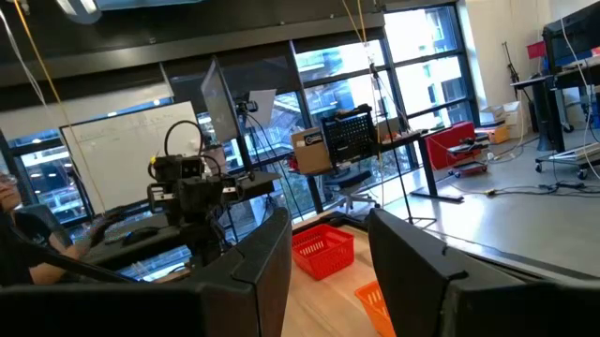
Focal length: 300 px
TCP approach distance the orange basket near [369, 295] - 23.8 centimetres
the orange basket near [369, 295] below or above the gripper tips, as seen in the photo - below
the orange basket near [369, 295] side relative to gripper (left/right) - right
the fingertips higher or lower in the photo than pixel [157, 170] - lower
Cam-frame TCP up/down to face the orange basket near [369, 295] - down
